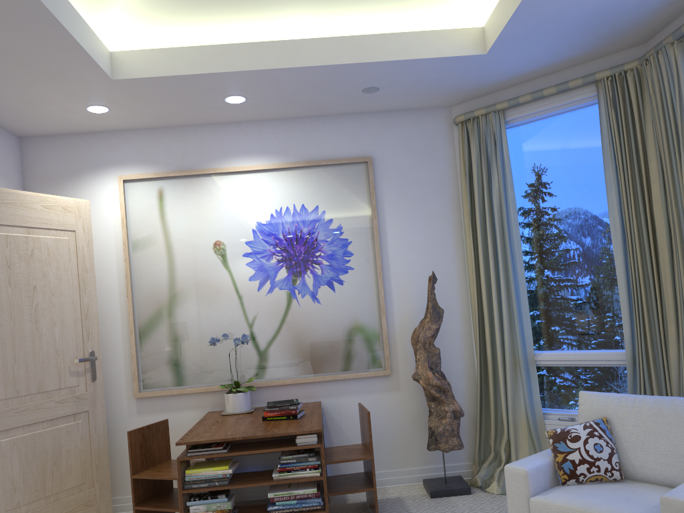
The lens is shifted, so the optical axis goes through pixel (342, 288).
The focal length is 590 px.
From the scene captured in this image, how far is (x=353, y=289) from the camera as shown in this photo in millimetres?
3942

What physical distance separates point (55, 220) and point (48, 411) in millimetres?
1113

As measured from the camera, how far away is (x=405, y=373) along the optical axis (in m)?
3.95

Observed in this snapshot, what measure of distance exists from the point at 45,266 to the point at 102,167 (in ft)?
2.75

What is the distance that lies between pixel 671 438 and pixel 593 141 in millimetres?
1819

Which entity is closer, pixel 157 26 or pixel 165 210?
pixel 157 26

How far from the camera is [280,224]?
12.9 ft

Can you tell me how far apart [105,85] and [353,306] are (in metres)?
1.96

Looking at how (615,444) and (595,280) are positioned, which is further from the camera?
(595,280)

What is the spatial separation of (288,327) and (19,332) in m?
1.57

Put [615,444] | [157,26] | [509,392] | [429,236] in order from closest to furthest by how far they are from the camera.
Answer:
[615,444] → [157,26] → [509,392] → [429,236]

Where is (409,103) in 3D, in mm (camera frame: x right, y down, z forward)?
(444, -1213, 3876)

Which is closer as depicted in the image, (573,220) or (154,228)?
(573,220)

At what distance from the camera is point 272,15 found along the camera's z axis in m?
3.15

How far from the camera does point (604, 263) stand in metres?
3.47

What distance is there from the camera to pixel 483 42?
319cm

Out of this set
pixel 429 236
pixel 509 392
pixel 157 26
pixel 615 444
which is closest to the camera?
pixel 615 444

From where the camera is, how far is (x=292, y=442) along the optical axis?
10.2 feet

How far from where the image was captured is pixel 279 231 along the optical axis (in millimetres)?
3935

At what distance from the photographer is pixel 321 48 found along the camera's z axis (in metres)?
3.15

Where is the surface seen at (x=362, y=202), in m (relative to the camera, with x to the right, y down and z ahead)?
(0.14, -0.57, 3.96)

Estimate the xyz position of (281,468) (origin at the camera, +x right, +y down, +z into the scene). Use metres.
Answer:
(-0.31, 0.92, 3.02)

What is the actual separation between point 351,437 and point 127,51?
2657 mm
